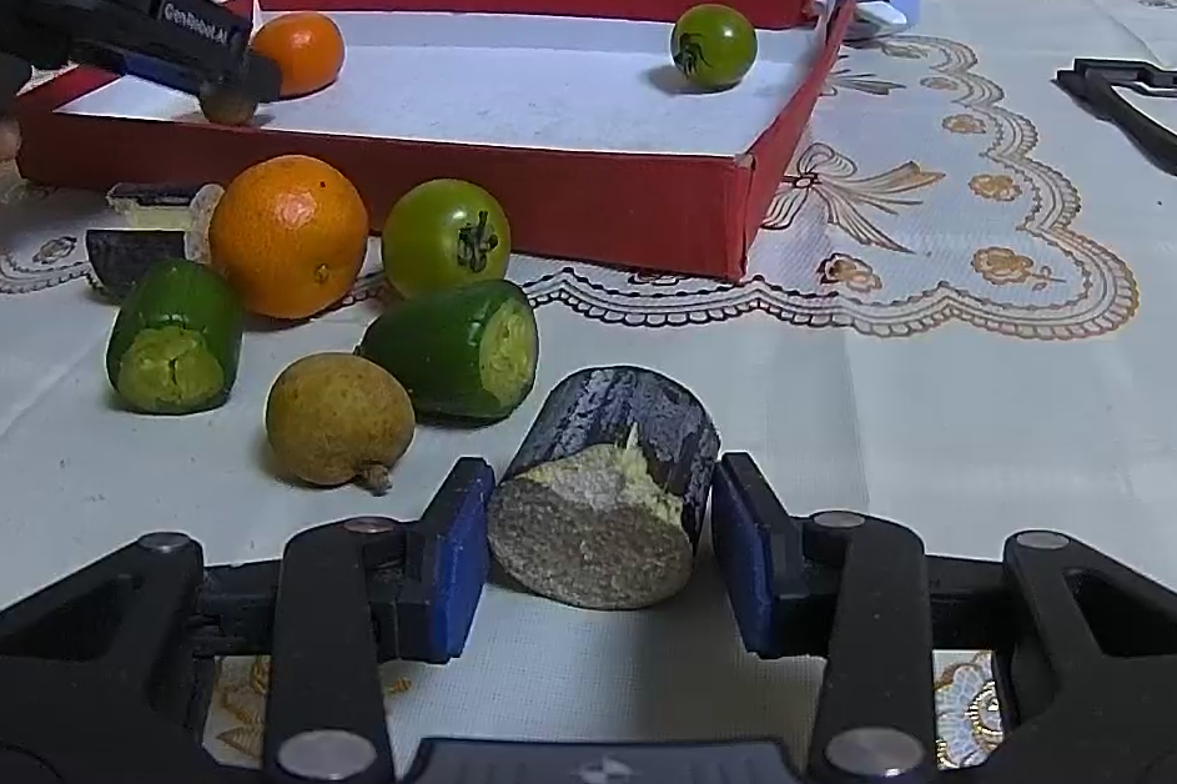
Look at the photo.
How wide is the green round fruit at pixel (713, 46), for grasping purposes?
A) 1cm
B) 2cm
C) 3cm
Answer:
C)
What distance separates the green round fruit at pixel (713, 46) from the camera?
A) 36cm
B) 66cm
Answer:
A)
